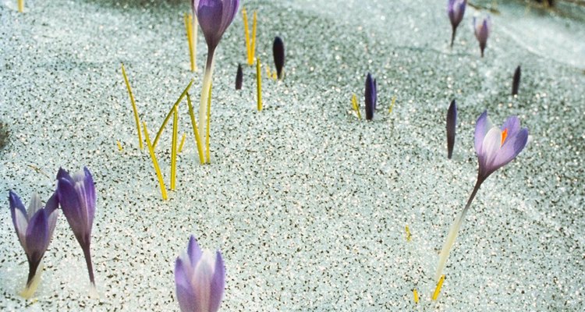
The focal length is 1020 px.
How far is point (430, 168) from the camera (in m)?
0.77
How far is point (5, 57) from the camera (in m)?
0.80
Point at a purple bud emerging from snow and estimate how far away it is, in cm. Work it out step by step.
Location: (79, 208)
Endpoints: (72, 175), (93, 283)
Apparent span = √((93 − 72)² + (283 − 175)²) = 110 px
Real span ≈ 6.0 cm
Distance = focal length × real span / apparent span = 1020 × 6.0 / 110 = 55.6 cm
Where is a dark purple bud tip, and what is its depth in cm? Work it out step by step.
Location: (451, 128)
Endpoints: (449, 158), (453, 100)
Apparent span = √((453 − 449)² + (158 − 100)²) = 58 px
Real span ≈ 4.3 cm
Distance = focal length × real span / apparent span = 1020 × 4.3 / 58 = 75.6 cm
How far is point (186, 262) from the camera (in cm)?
53.0
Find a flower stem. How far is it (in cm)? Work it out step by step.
Location: (455, 232)
Endpoints: (434, 278), (479, 178)
Apparent span = √((479 − 434)² + (278 − 178)²) = 110 px
Real span ≈ 6.8 cm
Distance = focal length × real span / apparent span = 1020 × 6.8 / 110 = 63.1 cm
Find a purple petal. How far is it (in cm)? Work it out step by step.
Location: (90, 196)
Endpoints: (86, 167), (90, 229)
Apparent span = √((90 − 86)² + (229 − 167)²) = 62 px
Real span ≈ 3.5 cm
Distance = focal length × real span / apparent span = 1020 × 3.5 / 62 = 57.6 cm
